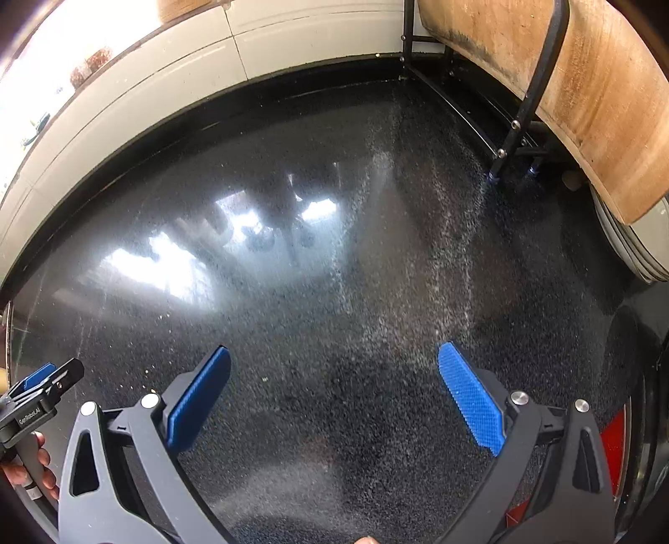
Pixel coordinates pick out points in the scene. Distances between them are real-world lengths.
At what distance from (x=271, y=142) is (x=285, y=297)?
0.630 feet

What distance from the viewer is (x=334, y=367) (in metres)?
0.181

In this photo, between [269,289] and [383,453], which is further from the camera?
[269,289]

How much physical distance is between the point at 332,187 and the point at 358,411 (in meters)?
0.196

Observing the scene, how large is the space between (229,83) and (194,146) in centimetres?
10.6

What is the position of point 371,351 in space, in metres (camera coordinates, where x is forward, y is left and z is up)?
(0.182, -0.027, -0.055)

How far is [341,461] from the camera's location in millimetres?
155

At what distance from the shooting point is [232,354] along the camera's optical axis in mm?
190

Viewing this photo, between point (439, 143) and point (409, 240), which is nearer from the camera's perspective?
point (409, 240)

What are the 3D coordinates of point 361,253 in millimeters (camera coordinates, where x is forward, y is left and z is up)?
(210, -22, 19)

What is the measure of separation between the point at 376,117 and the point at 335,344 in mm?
265

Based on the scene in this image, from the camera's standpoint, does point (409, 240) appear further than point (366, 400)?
Yes

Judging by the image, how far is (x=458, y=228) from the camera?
21.0 cm

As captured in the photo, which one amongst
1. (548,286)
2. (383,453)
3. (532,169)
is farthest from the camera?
(532,169)

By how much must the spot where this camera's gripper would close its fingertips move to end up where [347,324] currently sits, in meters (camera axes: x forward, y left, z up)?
(0.062, -0.008, 0.000)

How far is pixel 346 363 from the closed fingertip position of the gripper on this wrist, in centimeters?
5.9

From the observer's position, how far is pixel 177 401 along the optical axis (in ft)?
0.208

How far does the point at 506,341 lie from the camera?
17.1cm

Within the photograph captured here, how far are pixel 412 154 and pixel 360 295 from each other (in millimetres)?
165

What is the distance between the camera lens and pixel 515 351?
0.167 m

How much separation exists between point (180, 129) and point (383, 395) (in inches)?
16.66

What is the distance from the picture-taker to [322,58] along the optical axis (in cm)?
26.9

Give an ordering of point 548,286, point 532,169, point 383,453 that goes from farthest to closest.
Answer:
point 532,169 > point 548,286 > point 383,453

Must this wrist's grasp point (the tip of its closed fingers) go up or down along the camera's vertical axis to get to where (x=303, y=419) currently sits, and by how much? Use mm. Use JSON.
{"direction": "down", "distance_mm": 69}

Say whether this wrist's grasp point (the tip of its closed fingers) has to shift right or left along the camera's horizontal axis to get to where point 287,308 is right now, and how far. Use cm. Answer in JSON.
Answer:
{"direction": "left", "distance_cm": 3.9}

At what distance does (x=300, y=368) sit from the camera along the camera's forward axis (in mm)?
183

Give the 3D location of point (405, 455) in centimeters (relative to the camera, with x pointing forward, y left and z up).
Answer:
(15.2, -5.2, -13.2)
